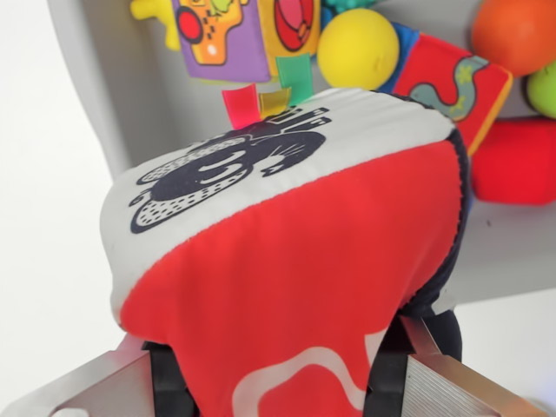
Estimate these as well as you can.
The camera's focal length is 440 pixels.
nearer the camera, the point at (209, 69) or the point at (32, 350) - The point at (209, 69)
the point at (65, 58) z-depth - 12.2 inches
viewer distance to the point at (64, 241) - 18.2 inches
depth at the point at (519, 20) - 13.1 inches
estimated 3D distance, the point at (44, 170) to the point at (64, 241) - 3.0 inches
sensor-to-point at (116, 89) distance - 13.0 inches
